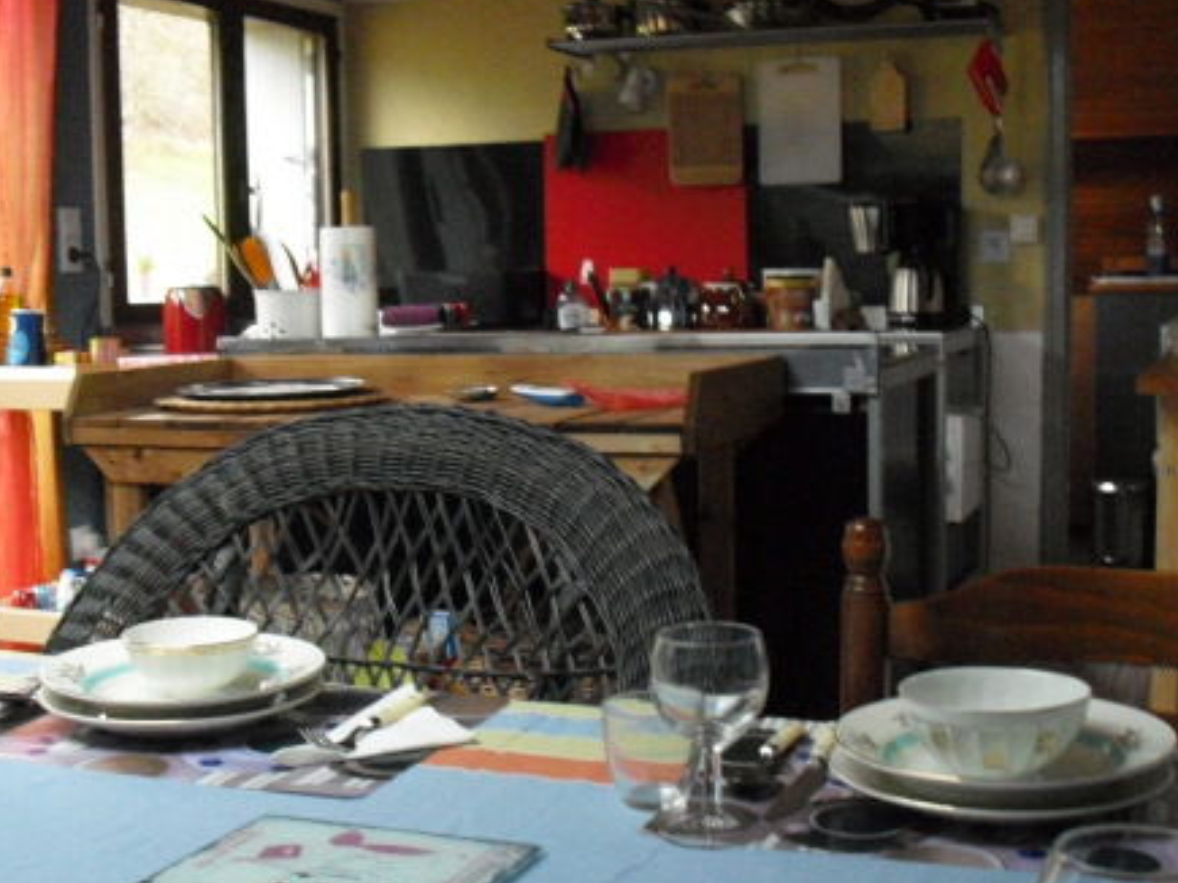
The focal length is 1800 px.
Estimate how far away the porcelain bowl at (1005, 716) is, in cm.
125.0
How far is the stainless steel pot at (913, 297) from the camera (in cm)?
464.7
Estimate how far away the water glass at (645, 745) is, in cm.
124.3
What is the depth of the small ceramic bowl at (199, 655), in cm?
149.5
